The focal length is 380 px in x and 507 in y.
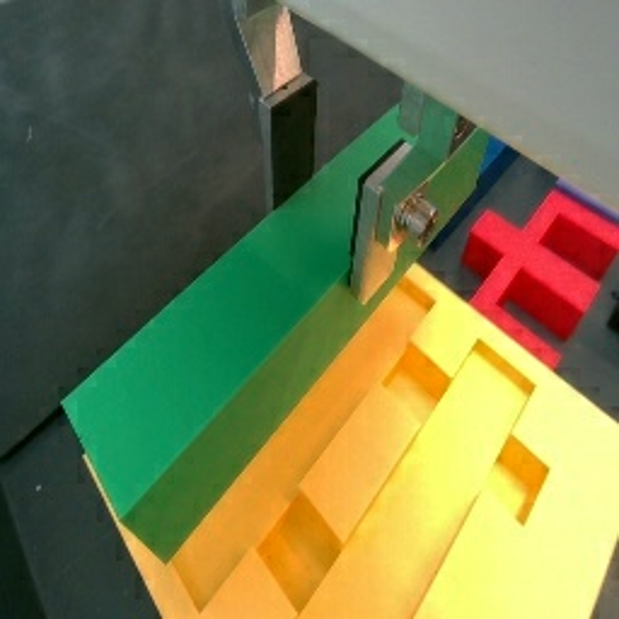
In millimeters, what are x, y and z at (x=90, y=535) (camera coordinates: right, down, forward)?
(-141, 111, 249)

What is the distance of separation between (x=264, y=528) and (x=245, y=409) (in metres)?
0.112

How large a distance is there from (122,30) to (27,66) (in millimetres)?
73

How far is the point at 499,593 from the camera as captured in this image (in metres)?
0.180

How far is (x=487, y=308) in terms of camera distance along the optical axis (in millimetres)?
292

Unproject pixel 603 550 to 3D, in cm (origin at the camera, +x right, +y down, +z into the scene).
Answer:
(15.0, 8.9, 18.8)

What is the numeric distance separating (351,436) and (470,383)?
8.6 centimetres

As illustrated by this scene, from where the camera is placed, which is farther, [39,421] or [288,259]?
[39,421]

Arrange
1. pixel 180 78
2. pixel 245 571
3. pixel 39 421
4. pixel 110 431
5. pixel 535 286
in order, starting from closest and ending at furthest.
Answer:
1. pixel 110 431
2. pixel 245 571
3. pixel 39 421
4. pixel 535 286
5. pixel 180 78

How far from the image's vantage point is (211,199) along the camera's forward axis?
1.145 ft

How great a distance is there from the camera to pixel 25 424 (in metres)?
0.277

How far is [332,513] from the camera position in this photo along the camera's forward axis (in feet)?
0.658

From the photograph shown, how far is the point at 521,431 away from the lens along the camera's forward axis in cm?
21.8

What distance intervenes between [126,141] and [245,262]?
23.5 centimetres

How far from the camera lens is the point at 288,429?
23.6 cm

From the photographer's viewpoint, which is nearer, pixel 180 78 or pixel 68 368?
pixel 68 368

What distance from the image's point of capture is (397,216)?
0.337ft

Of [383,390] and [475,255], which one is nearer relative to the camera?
[383,390]

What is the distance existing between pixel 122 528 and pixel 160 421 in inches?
4.98

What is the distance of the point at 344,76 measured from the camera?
0.422 m

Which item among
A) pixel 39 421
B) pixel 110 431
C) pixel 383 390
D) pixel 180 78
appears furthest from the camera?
pixel 180 78

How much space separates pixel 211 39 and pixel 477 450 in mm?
336

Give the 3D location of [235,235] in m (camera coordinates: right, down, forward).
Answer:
(-0.064, -0.055, 0.363)
